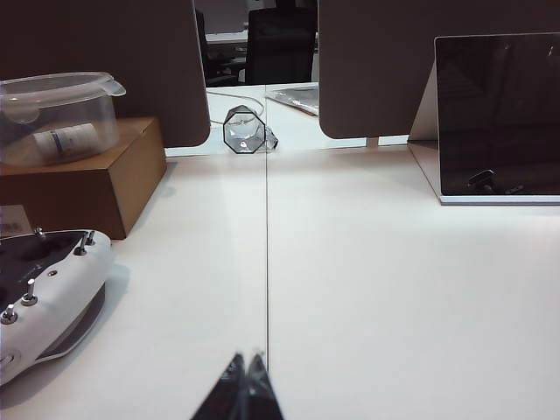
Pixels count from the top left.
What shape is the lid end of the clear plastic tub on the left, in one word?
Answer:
Round
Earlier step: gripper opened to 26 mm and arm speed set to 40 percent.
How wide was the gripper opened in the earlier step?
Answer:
26 mm
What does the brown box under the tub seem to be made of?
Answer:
Cardboard
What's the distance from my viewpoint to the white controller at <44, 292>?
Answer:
30.2 centimetres.
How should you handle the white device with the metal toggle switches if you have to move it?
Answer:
Grip it by its white casing and avoid pressing on or snagging the switches.
